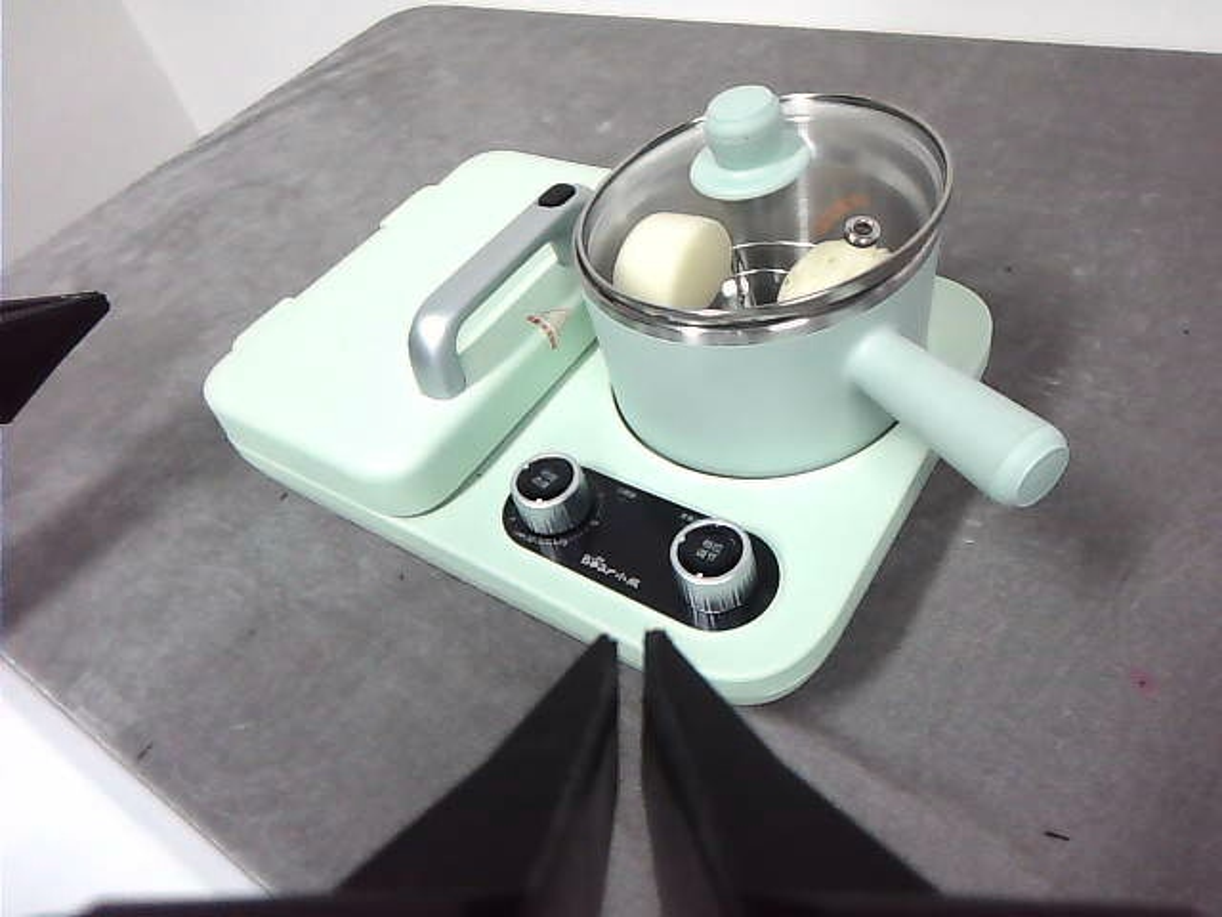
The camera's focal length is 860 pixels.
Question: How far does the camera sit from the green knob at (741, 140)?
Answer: 32.7 centimetres from the camera.

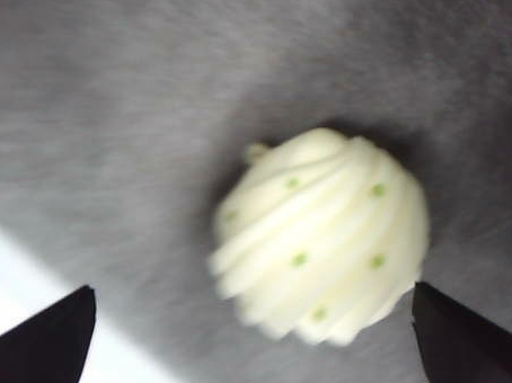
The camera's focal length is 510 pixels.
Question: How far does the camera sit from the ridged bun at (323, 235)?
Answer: 12.1 centimetres from the camera.

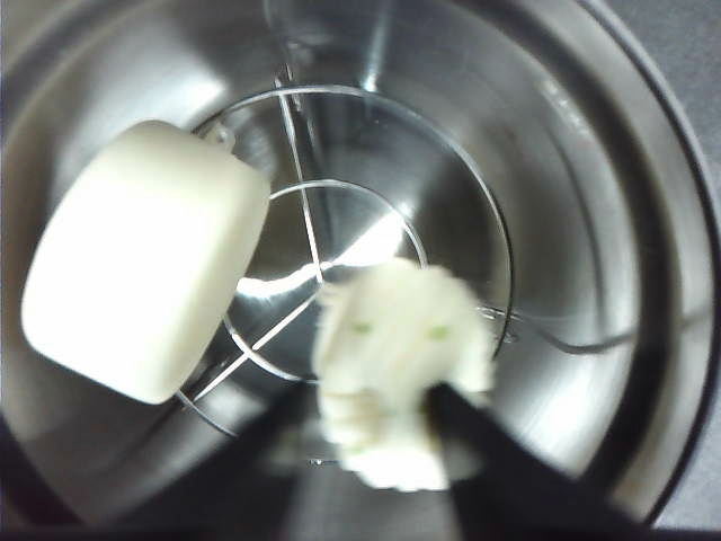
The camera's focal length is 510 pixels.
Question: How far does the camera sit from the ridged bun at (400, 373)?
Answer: 10.9 centimetres from the camera.

